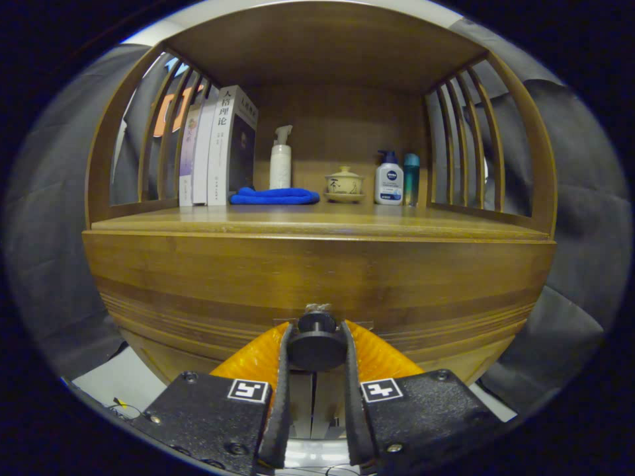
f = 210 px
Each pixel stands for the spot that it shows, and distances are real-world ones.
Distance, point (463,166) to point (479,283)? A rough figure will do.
286 mm
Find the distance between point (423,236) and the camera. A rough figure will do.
133 mm
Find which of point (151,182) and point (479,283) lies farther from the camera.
point (151,182)
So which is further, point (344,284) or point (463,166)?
point (463,166)
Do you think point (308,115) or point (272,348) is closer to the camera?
point (272,348)
